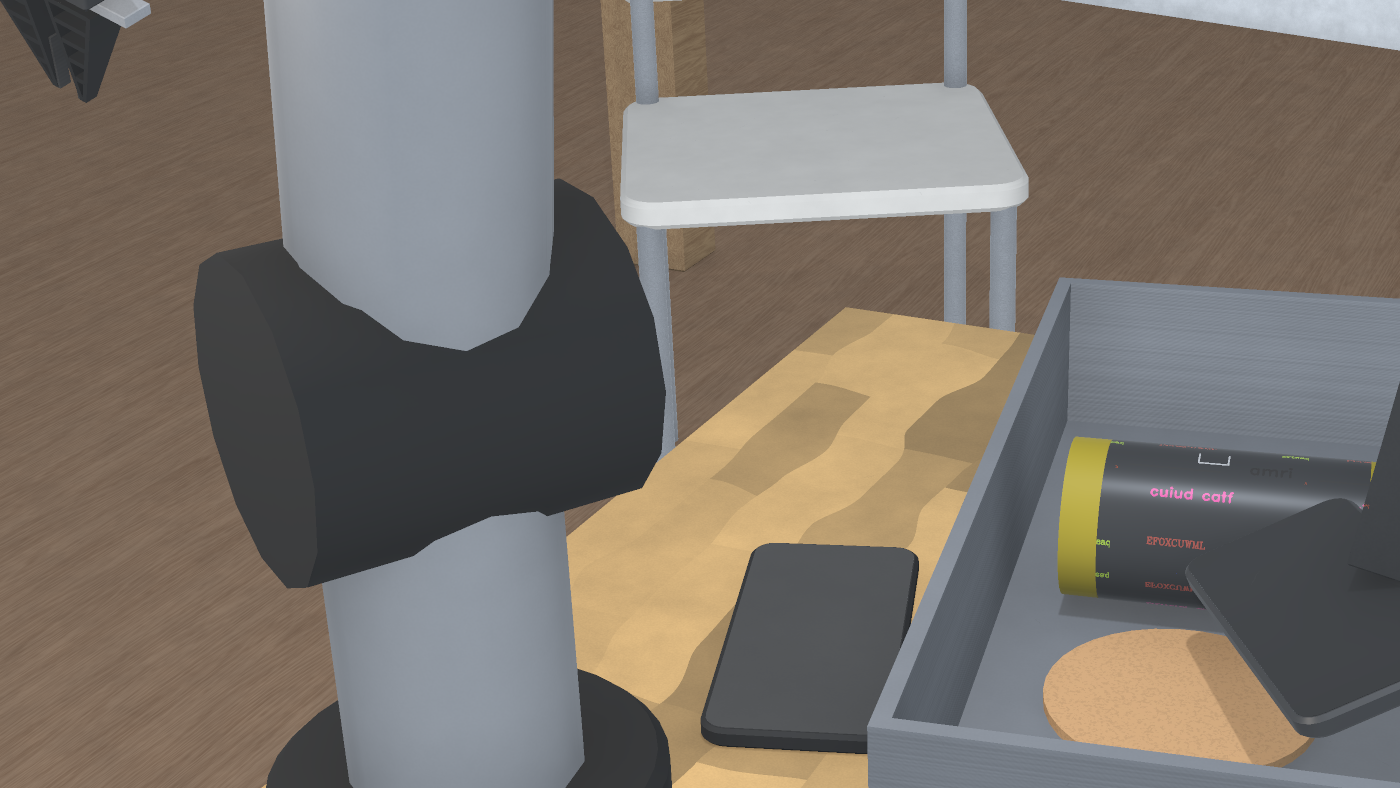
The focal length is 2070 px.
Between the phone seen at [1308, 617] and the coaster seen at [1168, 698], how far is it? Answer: 76 mm
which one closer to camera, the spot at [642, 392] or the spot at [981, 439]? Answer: the spot at [642, 392]
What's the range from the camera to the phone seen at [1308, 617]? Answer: 718 mm
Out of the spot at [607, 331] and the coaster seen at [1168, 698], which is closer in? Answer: the spot at [607, 331]
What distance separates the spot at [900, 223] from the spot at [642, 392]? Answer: 2883 mm
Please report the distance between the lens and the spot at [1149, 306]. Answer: 977 mm
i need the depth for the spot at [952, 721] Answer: 759 mm
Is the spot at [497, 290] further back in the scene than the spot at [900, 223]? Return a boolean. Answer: false
